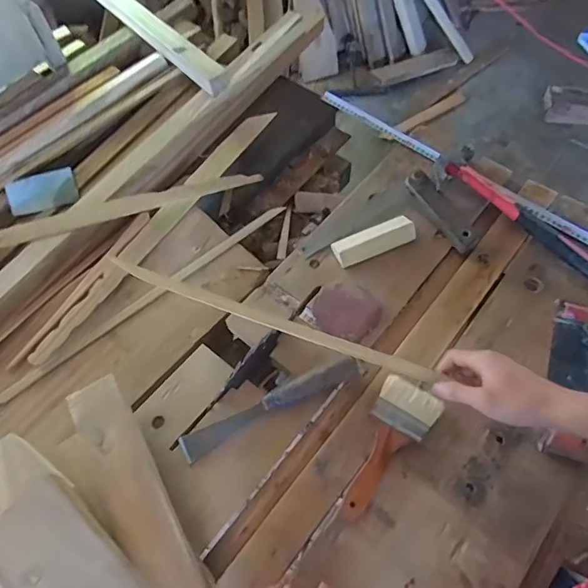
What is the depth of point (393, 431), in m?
0.592
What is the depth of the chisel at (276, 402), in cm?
63.0
